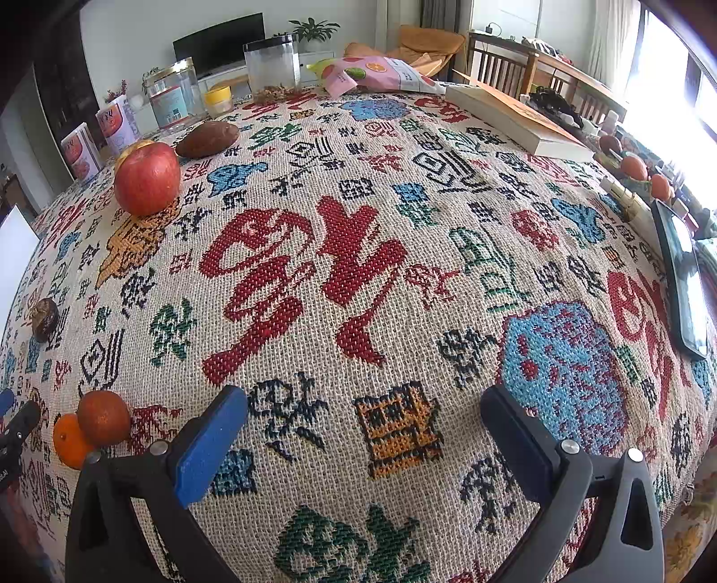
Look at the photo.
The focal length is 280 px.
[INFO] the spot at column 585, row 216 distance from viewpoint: 0.178 meters.
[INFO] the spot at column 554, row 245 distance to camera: 0.154 meters.
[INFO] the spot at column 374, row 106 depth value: 0.290 meters.
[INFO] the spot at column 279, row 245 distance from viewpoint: 0.154 meters.
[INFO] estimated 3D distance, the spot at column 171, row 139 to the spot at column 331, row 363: 0.439 meters.
